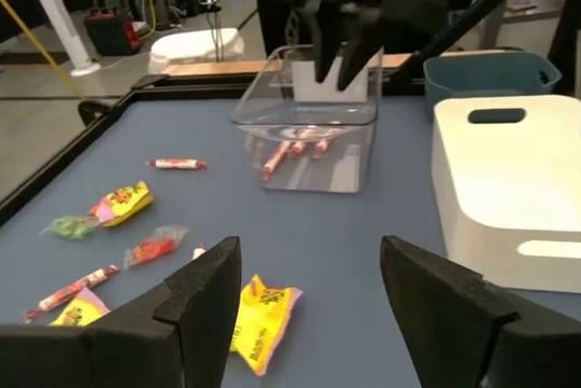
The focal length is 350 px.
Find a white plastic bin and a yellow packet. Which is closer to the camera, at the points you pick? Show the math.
White plastic bin: pixel (528, 190), depth: about 36.9 cm
Yellow packet: pixel (122, 204), depth: about 42.8 cm
Compare the depths: 36.9 < 42.8
Closer: white plastic bin
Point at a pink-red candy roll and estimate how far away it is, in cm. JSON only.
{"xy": [163, 163], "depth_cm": 50.2}
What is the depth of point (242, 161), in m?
0.49
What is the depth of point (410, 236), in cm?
35.2
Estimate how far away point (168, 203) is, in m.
0.45
